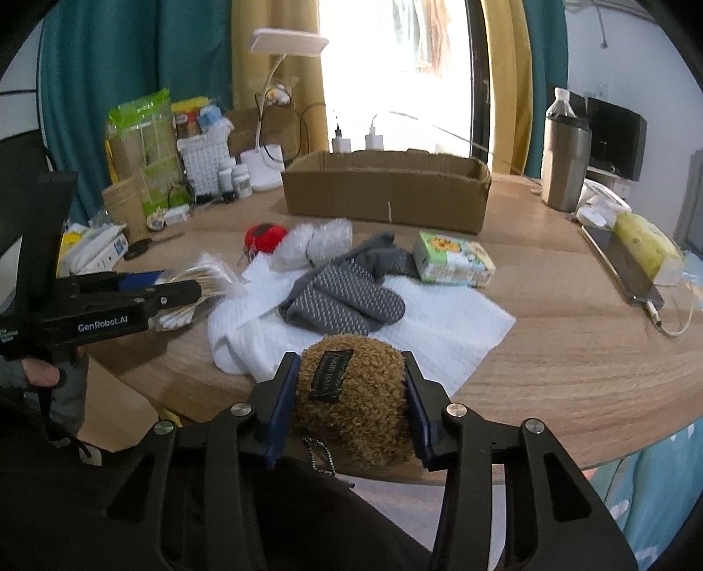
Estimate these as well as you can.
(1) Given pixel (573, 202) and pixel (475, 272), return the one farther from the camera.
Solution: Pixel (573, 202)
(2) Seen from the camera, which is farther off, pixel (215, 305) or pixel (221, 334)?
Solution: Pixel (215, 305)
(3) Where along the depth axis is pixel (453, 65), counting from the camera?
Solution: 115.4 cm
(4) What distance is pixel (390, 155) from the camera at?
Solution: 37.6 cm
